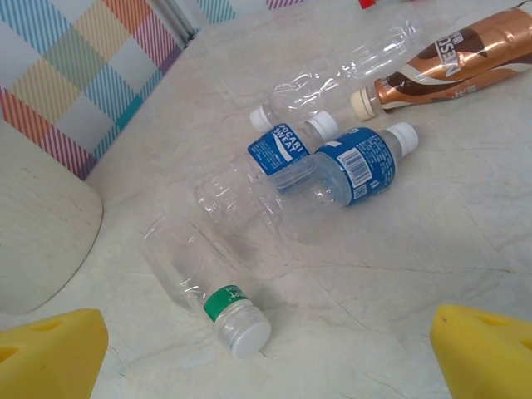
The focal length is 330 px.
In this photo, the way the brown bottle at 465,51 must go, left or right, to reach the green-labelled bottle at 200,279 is left.
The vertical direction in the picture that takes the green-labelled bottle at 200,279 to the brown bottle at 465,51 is up.
